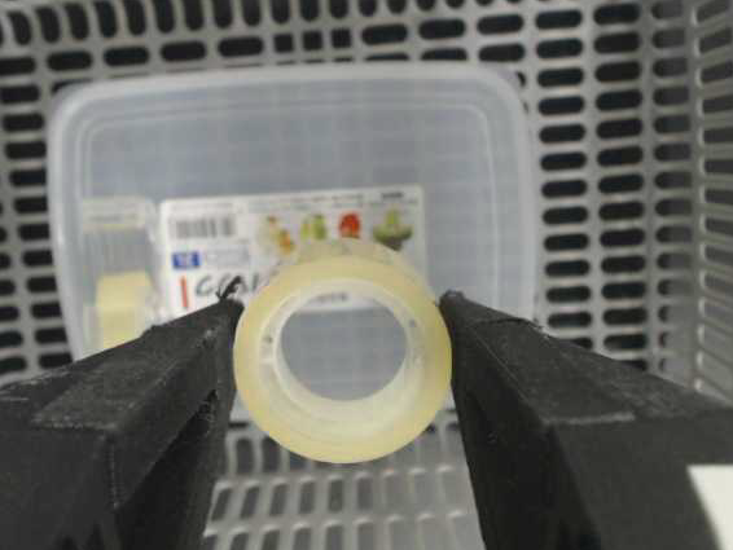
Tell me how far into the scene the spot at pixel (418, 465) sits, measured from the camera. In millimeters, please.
422 mm.
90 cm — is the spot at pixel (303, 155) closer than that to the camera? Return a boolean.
True
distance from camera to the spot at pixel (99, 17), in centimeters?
40.9 cm.
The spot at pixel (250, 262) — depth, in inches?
14.3 in.
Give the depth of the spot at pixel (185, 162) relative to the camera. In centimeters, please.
35.5 cm.
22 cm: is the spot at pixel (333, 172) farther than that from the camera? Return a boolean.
True
